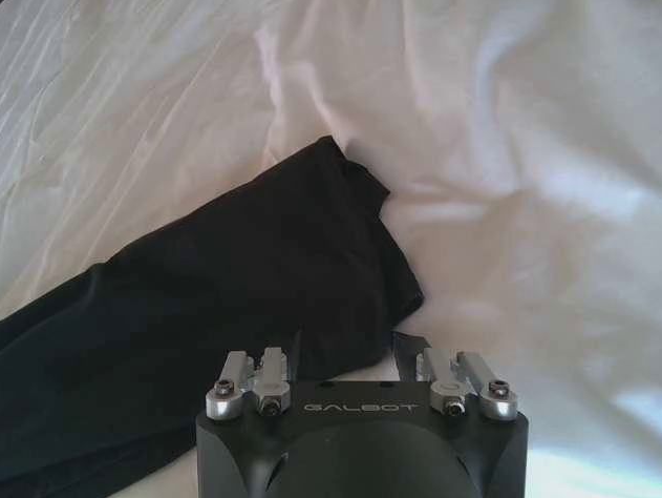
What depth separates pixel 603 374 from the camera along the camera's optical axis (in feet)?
0.591

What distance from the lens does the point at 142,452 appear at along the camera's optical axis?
261 millimetres

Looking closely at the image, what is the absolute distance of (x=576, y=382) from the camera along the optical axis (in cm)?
18.4

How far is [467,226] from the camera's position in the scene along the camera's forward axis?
24.7 centimetres

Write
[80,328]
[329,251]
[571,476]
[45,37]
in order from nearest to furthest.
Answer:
[571,476] < [329,251] < [80,328] < [45,37]

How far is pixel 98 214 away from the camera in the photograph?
43.5 centimetres

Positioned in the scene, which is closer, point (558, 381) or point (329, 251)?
point (558, 381)

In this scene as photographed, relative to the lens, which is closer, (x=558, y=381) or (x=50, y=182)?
(x=558, y=381)

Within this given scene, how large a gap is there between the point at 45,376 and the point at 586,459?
1.138 feet

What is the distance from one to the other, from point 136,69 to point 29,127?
215mm

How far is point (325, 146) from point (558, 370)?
20.9cm

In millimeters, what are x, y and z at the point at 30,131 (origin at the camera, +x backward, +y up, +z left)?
(-616, 178, 457)

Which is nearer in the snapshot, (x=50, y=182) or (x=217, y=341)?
(x=217, y=341)

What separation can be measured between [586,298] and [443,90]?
0.590ft

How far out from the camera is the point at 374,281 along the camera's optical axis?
24.6 centimetres

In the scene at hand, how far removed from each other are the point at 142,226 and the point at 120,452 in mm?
204

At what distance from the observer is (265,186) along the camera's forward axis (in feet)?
1.027

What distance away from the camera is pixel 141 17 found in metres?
0.654

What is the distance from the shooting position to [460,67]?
30.3 centimetres

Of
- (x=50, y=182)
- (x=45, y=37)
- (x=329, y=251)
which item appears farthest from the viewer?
(x=45, y=37)

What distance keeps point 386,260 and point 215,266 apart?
12.5cm

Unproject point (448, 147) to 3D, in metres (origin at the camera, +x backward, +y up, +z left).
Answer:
(-0.278, 0.068, -0.079)

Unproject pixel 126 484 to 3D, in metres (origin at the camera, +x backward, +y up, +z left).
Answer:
(-0.259, -0.151, 0.131)
